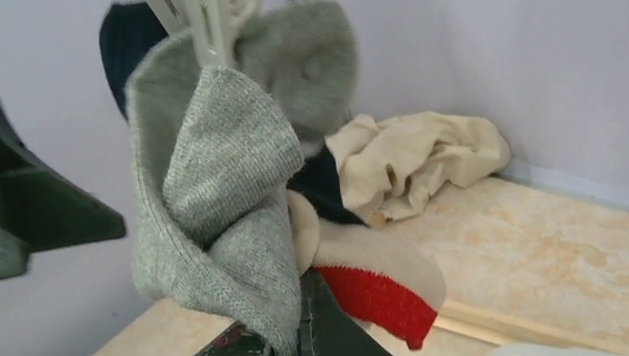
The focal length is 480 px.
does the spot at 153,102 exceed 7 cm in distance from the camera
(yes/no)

yes

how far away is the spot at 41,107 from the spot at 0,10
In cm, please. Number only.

11.4

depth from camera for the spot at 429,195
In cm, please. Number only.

67.8

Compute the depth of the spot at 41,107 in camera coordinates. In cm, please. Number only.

60.1

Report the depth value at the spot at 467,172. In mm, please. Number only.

673

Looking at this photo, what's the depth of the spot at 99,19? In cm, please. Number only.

62.3

